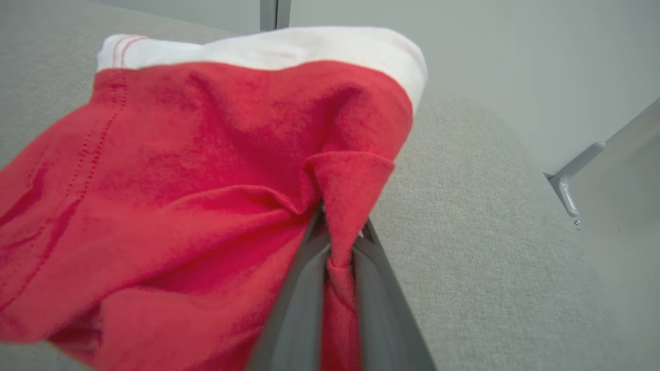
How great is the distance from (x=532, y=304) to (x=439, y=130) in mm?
183

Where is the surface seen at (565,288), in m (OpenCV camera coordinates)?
(0.182, 0.080, 0.192)

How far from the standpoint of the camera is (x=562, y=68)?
1.994ft

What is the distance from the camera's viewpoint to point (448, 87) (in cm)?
68.3

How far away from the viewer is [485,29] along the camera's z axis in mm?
575

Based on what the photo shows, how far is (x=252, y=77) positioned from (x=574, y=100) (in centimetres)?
89.8

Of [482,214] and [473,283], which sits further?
[482,214]

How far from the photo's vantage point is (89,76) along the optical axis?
0.212m

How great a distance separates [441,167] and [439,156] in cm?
1.6

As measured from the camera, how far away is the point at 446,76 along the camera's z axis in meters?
0.666

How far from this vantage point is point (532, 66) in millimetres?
617

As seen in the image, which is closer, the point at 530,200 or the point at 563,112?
the point at 530,200

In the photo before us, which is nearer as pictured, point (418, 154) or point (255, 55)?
point (255, 55)

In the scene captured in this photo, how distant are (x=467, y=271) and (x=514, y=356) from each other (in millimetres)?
54

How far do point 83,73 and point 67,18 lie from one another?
5.46 inches

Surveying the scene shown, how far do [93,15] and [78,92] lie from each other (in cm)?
17.6

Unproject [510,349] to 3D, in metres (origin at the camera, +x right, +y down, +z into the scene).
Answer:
(0.111, 0.101, 0.154)

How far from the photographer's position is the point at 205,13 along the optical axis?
62.3cm

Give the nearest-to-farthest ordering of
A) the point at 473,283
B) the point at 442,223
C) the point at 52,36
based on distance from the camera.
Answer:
1. the point at 473,283
2. the point at 442,223
3. the point at 52,36

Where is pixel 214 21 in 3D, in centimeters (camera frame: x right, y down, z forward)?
(-29.4, -41.5, 63.2)

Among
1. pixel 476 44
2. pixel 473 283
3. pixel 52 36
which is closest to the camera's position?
pixel 473 283

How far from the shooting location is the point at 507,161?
0.935 feet

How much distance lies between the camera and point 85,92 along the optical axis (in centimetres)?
19.9
